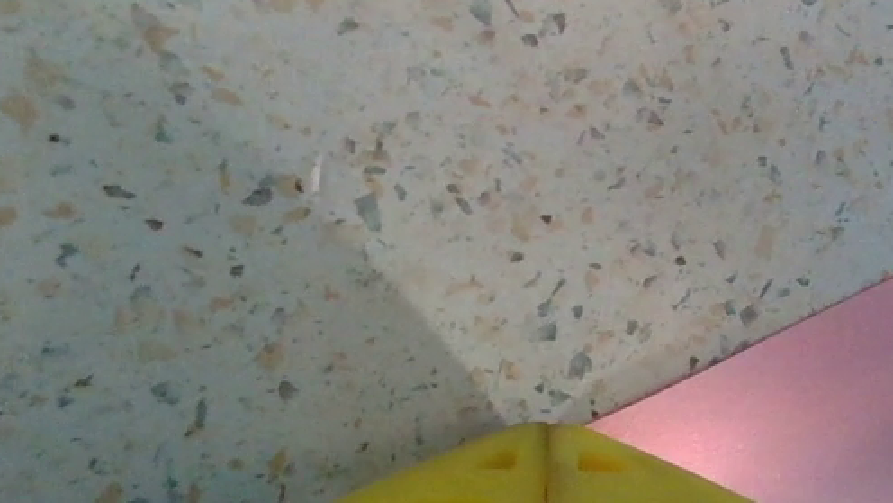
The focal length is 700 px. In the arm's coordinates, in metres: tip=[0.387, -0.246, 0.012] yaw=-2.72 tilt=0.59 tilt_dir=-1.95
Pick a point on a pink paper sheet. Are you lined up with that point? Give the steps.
Pink paper sheet: pixel (848, 422)
Spot straight below the gripper: (539, 460)
Error right in the image: about 0.057 m
Error up in the image: about -0.004 m
Image right, in the arm's axes = (cos(yaw), sin(yaw)) = (cos(-2.72), sin(-2.72)) = (-0.912, -0.409)
Image up, in the arm's axes = (-sin(yaw), cos(yaw)) = (0.409, -0.912)
Move = error right * image right + error up * image up = 0.057 * (-0.912, -0.409) + (-0.004) * (0.409, -0.912) = (-0.054, -0.020) m
New position = tip + move = (0.387, -0.246) + (-0.054, -0.020) = (0.333, -0.266) m
Distance to move = sqrt((-0.054)^2 + (-0.020)^2) = 0.058 m
Lined up (within 0.02 m)? 0.058 >= 0.02, so no
